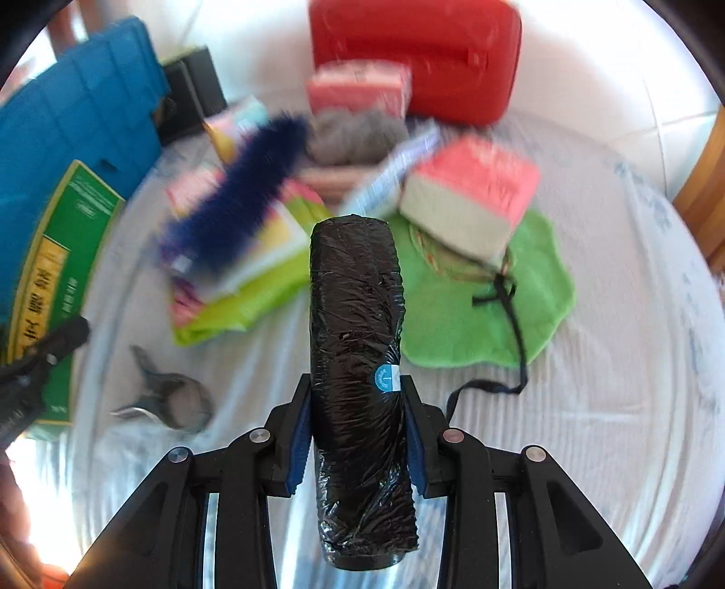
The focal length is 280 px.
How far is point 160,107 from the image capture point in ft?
1.084

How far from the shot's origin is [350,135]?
0.269 metres

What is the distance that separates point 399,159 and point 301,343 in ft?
0.559

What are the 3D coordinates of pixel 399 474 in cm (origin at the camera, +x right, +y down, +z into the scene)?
(1.5, 6.0, 8.8)

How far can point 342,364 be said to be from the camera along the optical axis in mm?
103

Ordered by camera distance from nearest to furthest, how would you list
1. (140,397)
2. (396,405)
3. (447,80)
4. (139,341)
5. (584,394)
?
1. (396,405)
2. (584,394)
3. (140,397)
4. (139,341)
5. (447,80)

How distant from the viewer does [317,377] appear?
0.104m

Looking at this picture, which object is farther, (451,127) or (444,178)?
(451,127)

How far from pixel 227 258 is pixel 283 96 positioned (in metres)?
0.521

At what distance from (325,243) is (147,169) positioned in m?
0.506

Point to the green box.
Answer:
(68, 254)

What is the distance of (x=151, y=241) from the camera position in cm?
29.3

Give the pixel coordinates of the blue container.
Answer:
(77, 118)

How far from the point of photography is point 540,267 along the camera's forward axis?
22.8 cm

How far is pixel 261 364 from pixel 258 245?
0.314ft

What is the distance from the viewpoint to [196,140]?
42.4 cm

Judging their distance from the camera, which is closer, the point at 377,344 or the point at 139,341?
the point at 377,344

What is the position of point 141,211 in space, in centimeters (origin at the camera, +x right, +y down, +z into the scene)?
(-34.8, -15.6, 32.9)

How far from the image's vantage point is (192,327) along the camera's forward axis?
20.3 centimetres

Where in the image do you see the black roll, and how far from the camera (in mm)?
(358, 363), 103 mm

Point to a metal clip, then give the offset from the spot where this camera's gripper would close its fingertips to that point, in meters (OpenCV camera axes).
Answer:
[168,394], offset (-0.171, 0.041, 0.071)
